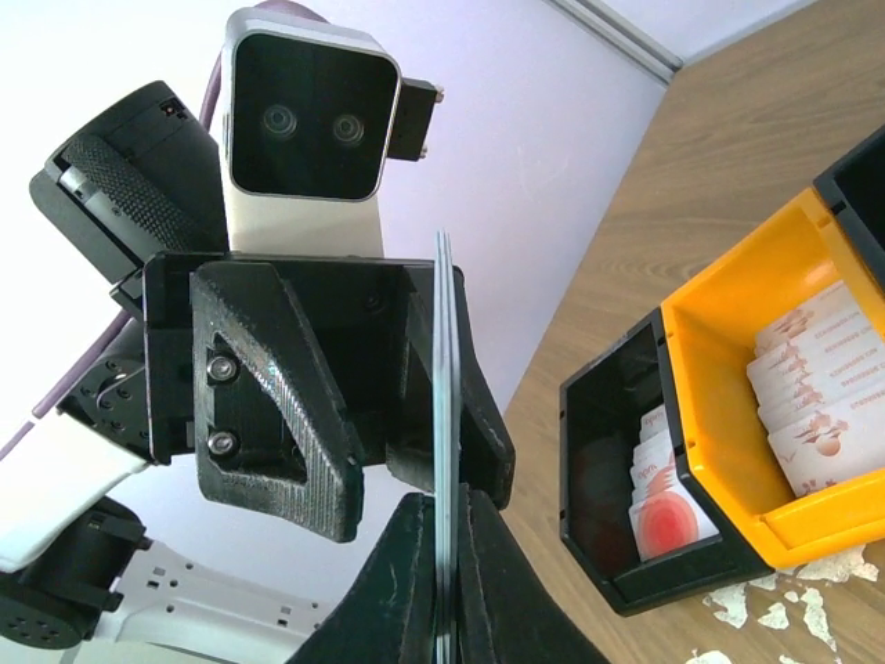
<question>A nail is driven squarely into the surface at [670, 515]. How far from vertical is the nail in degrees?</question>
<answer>8</answer>
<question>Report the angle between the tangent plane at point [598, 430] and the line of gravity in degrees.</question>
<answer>3</answer>
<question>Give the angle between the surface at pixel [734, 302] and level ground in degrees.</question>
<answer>87</answer>
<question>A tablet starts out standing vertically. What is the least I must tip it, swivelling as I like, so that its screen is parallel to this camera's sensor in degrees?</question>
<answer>15</answer>
